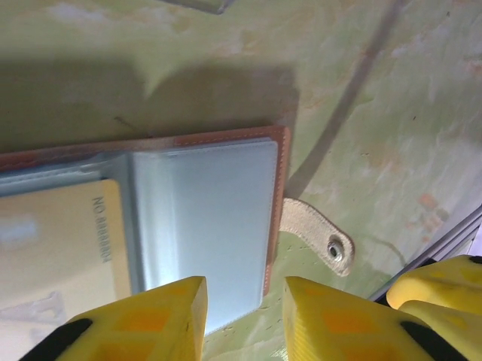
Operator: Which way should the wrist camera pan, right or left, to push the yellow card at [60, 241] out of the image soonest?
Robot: right
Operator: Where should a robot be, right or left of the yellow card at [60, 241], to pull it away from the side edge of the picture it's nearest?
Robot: right
